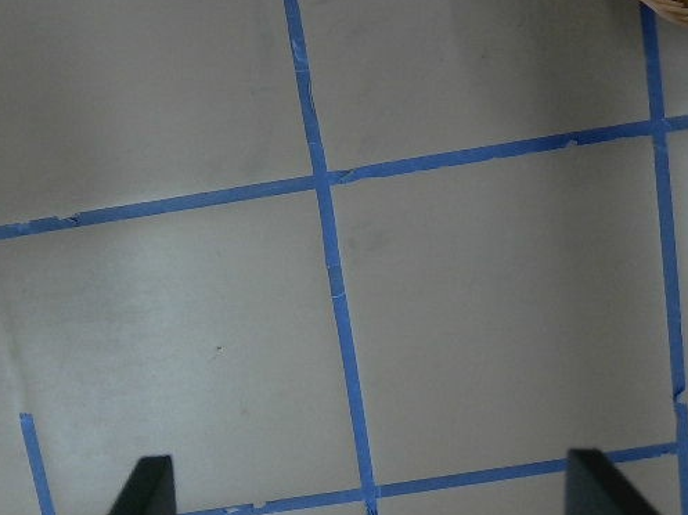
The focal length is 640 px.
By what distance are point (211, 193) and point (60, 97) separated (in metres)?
0.123

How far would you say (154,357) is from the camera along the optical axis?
468 millimetres

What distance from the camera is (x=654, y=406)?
18.94 inches

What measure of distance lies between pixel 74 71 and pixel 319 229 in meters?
0.201

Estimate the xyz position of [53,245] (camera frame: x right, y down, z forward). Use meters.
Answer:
(-0.208, -0.008, 0.451)

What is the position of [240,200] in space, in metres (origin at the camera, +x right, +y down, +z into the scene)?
(-0.073, -0.041, 0.448)

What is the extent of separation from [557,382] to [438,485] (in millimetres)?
117

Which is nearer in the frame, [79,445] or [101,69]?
[101,69]

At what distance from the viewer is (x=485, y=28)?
43.0 cm

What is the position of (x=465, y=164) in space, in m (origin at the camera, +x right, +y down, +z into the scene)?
(0.085, -0.065, 0.446)

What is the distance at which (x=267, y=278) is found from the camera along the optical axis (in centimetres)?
45.9

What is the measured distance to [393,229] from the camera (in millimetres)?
454

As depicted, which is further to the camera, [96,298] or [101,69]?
[96,298]

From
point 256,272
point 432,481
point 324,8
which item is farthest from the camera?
point 432,481

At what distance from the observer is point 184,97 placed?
0.434 m

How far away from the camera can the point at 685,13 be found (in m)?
0.360

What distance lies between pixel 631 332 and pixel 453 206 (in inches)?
6.29

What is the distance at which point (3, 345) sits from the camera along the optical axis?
0.463m

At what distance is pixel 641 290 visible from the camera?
465mm

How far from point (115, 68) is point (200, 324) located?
18.9 cm

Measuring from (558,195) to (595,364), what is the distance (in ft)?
0.419

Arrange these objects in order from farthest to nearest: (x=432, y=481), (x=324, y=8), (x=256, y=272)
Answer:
(x=432, y=481) > (x=256, y=272) > (x=324, y=8)

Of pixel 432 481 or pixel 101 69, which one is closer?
pixel 101 69
